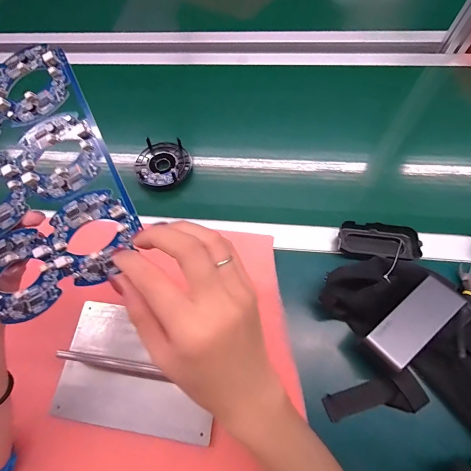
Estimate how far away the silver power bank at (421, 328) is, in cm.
35.1
